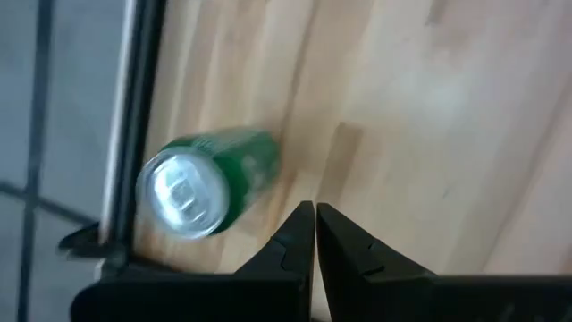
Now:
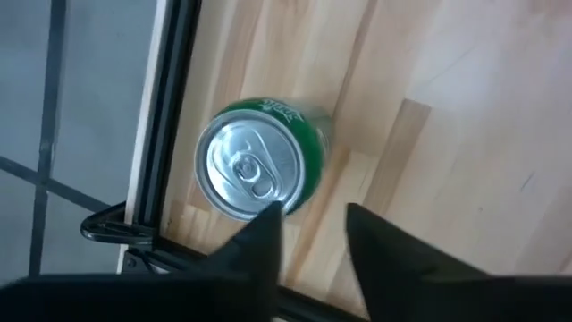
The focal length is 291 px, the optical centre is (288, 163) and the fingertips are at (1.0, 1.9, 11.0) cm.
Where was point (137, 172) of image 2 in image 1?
[109, 193]
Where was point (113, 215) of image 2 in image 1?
[89, 234]
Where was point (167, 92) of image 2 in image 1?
[134, 121]
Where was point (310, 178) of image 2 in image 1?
[234, 204]
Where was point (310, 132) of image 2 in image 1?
[233, 165]
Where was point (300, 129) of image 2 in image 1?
[222, 162]
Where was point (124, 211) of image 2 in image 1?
[98, 231]
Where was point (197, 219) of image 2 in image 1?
[166, 237]
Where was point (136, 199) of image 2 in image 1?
[109, 219]
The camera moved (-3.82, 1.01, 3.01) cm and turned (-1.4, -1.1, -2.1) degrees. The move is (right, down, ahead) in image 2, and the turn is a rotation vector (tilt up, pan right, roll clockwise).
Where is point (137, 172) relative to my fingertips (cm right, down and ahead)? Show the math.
In image 1: (109, 193)
Lens distortion: small
Without the rotation = (109, 193) rotated by (1.4, 1.1, 2.1) degrees = (116, 179)
Shift in x = 116 - 137 = -21 px
Pixels from centre = 116 - 288 = -172 px
Depth = (focal length · move right - pixels from centre · move ahead) / shift = (291 · (-3.82) - (-172) · 3.01) / (-21) = (-1111.62 - (-517.72)) / (-21) = -593.9 / (-21) = 28.3 cm
Right of the camera ≈ -14.9 cm
Down from the camera ≈ 0.8 cm
Offset = (right, down, depth) - fingertips = (-14.9, 0.8, 28.3) - (1.0, 1.9, 11.0) = (-15.9, -1.1, 17.3) cm
If I closed now, would that point be between the fingertips? no
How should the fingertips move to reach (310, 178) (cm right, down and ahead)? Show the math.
In image 1: (234, 204)
Lens distortion: small
Without the rotation = (234, 204) rotated by (1.4, 1.1, 2.1) degrees = (239, 195)
Shift in x = 239 - 310 = -71 px
Pixels from centre = 239 - 288 = -49 px
Depth = (focal length · move right - pixels from centre · move ahead) / shift = (291 · (-3.82) - (-49) · 3.01) / (-71) = (-1111.62 - (-147.49)) / (-71) = -964.13 / (-71) = 13.6 cm
Right of the camera = (x - centre x) · depth / focal length = (310 - 288) · 13.6 / 291 = 1.0 cm
Down from the camera = (y - centre y) · depth / focal length = (178 - 163) · 13.6 / 291 = 0.7 cm
Offset = (right, down, depth) - fingertips = (1.0, 0.7, 13.6) - (1.0, 1.9, 11.0) = (0.0, -1.2, 2.6) cm
If I closed now, would that point be between the fingertips? no
